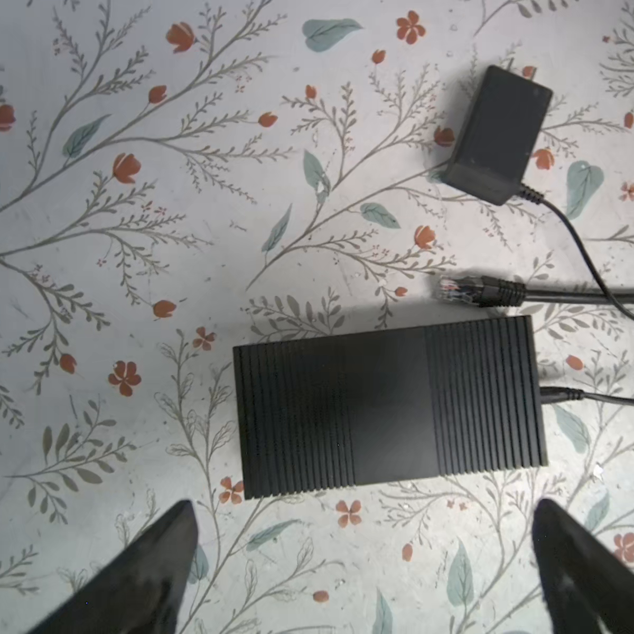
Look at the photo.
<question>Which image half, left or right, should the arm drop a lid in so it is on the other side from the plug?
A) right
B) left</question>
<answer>B</answer>
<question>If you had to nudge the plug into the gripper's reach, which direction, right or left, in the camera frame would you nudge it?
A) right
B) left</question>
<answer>B</answer>
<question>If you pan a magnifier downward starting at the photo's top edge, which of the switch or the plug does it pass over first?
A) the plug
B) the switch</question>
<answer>A</answer>
